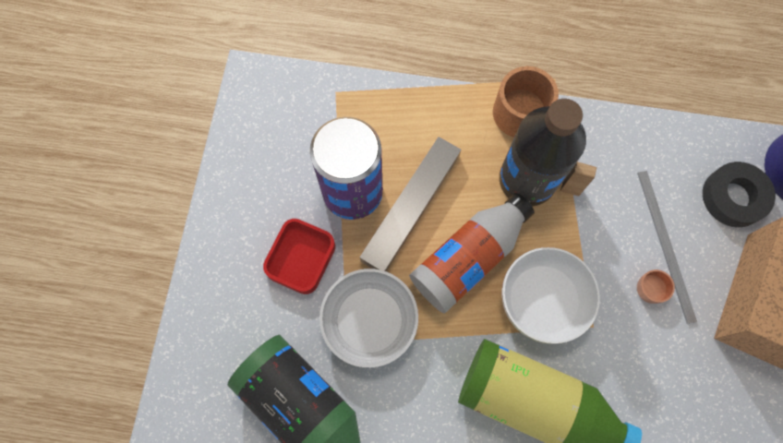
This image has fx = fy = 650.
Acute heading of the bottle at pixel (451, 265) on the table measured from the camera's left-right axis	43°
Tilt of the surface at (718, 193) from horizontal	0°
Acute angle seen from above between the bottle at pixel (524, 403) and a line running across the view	24°
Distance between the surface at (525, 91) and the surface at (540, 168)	16.8 cm
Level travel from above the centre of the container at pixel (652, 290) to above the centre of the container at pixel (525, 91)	23.8 cm
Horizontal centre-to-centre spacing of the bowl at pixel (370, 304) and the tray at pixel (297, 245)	9.9 cm
